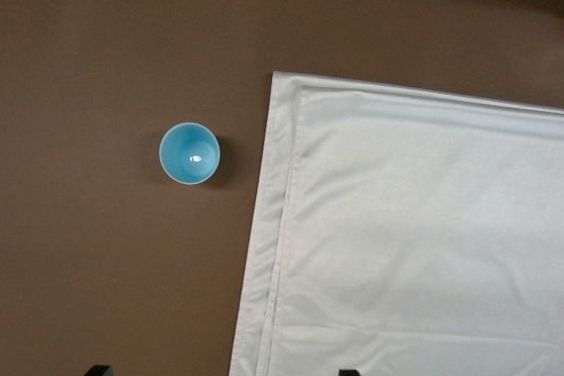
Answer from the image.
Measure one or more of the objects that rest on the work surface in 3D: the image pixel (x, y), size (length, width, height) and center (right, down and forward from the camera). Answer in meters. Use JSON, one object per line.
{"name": "blue cup", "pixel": [189, 153], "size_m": [0.075, 0.075, 0.059], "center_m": [-0.126, -0.045, 0.537]}

